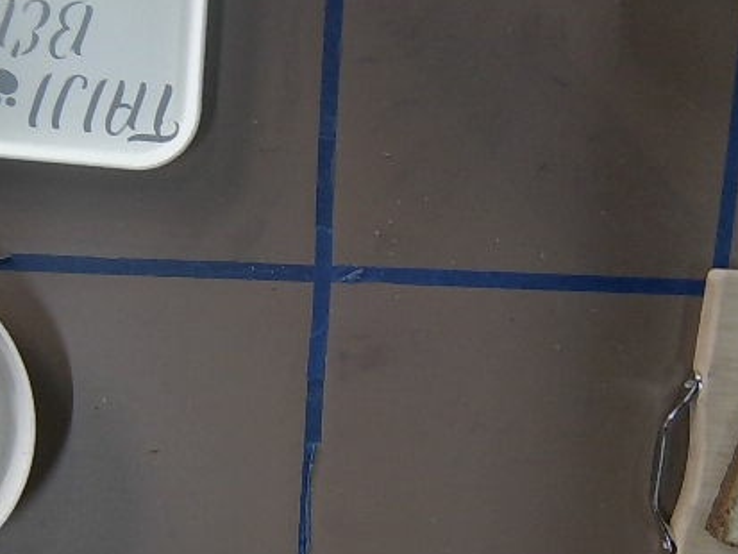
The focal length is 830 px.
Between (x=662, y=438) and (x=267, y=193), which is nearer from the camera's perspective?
(x=267, y=193)

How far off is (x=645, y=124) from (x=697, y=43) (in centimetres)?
5.2

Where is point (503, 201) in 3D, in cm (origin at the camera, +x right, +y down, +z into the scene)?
(7.6, -4.3, 47.9)

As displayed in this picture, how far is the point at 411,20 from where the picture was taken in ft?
1.520

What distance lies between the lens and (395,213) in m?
0.473

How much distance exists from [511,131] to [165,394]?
248mm

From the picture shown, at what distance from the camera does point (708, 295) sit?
495mm

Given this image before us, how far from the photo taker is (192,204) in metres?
0.460

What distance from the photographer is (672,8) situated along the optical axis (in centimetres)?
47.8

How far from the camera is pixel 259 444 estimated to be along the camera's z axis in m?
0.478

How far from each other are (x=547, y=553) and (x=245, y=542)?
186 millimetres

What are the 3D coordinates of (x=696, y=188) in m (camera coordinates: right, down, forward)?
(0.189, -0.051, 0.491)

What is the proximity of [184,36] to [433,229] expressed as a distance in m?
0.172

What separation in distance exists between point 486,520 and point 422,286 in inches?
5.90

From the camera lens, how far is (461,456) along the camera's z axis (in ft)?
1.615

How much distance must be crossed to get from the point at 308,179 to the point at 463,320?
0.398 ft

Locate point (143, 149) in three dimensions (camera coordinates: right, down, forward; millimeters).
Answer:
(-123, -70, 452)

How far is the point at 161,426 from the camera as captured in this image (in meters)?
0.471

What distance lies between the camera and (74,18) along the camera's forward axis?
443mm

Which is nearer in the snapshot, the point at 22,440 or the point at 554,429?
the point at 22,440

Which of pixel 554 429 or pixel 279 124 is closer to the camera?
pixel 279 124
